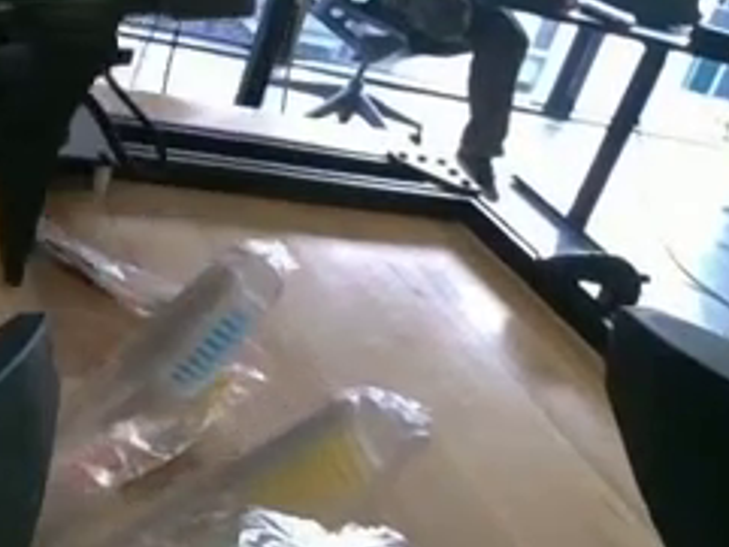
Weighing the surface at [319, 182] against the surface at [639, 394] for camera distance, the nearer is the surface at [639, 394].
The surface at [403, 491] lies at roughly 0.469 meters from the camera.
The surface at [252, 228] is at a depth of 0.661 meters.
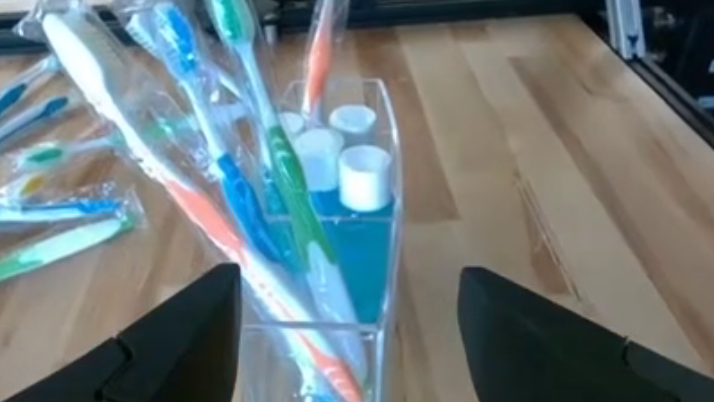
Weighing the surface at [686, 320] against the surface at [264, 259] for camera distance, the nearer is the surface at [264, 259].
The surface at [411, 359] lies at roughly 0.285 meters from the camera.
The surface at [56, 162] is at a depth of 0.385 meters.
